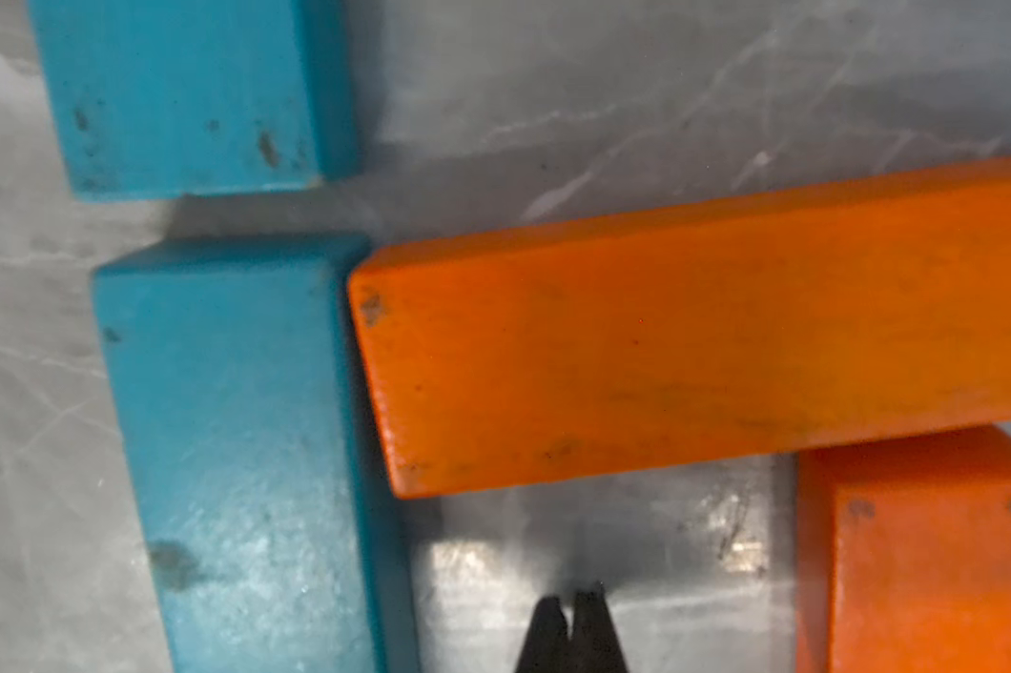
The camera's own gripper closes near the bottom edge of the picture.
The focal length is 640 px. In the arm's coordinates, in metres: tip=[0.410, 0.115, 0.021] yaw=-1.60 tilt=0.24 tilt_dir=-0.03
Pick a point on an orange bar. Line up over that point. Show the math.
Orange bar: at (920, 515)
Going straight down, the gripper lands at: (577, 592)
Gap right in the image ~ 0.044 m
Gap up in the image ~ 0.023 m
Image right, in the arm's axes = (cos(yaw), sin(yaw)) = (cos(-1.60), sin(-1.60)) = (-0.029, -1.000)
Image up, in the arm's axes = (-sin(yaw), cos(yaw)) = (1.000, -0.029)
Move = gap right * image right + gap up * image up = 0.044 * (-0.029, -1.000) + 0.023 * (1.000, -0.029) = (0.022, -0.045) m
New position = tip + move = (0.410, 0.115) + (0.022, -0.045) = (0.432, 0.070) m
Distance to move = sqrt(0.022**2 + (-0.045)**2) = 0.050 m
Lined up already (within 0.02 m)? 0.050 >= 0.02, so no
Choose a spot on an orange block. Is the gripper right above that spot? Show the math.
Orange block: at (889, 305)
Going straight down, the gripper lands at: (577, 592)
Gap right in the image ~ 0.037 m
Gap up in the image ~ 0.049 m
Image right, in the arm's axes = (cos(yaw), sin(yaw)) = (cos(-1.60), sin(-1.60)) = (-0.029, -1.000)
Image up, in the arm's axes = (-sin(yaw), cos(yaw)) = (1.000, -0.029)
Move = gap right * image right + gap up * image up = 0.037 * (-0.029, -1.000) + 0.049 * (1.000, -0.029) = (0.048, -0.038) m
New position = tip + move = (0.410, 0.115) + (0.048, -0.038) = (0.458, 0.077) m
Distance to move = sqrt(0.048**2 + (-0.038)**2) = 0.061 m
Lined up (within 0.02 m)? 0.061 >= 0.02, so no
